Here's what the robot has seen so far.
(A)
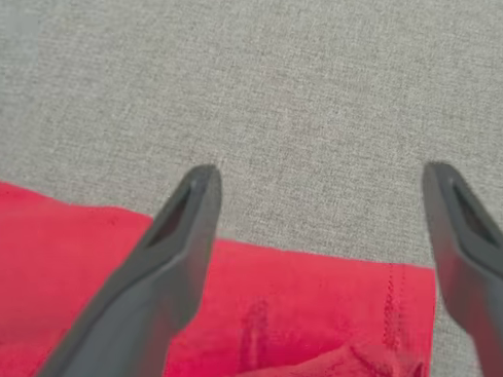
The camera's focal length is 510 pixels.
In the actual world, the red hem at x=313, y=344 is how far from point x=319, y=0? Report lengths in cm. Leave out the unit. 18.2
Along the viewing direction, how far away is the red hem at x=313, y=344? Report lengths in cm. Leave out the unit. 18.3
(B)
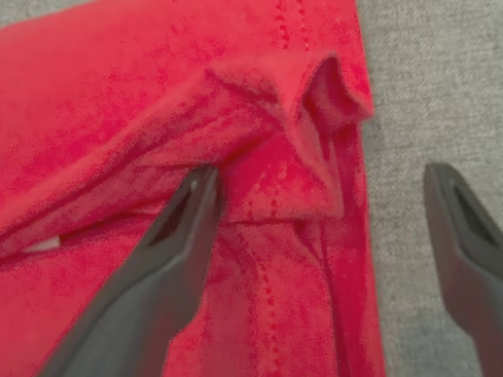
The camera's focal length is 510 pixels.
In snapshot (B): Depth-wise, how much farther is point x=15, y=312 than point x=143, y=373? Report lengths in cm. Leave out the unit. 5.2
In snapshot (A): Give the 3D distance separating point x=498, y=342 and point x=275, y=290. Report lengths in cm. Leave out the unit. 12.5
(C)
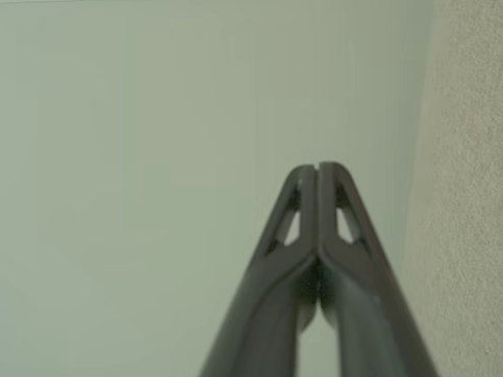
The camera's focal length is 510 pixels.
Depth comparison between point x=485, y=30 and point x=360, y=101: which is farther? point x=360, y=101
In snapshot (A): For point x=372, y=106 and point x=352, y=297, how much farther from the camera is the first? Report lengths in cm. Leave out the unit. 4.8
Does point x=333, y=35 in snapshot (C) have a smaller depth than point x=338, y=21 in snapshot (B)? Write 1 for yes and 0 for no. 0
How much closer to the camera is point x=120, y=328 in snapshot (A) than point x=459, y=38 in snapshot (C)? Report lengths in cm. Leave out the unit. 25.0
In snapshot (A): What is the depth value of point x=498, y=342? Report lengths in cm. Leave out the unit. 7.2
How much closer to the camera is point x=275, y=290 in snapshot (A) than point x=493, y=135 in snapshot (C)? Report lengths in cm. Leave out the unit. 8.1
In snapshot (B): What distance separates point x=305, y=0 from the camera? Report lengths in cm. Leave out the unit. 11.2
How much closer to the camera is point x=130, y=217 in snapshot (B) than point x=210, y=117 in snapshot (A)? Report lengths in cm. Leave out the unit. 11.9
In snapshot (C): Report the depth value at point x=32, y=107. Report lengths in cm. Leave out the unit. 77.3
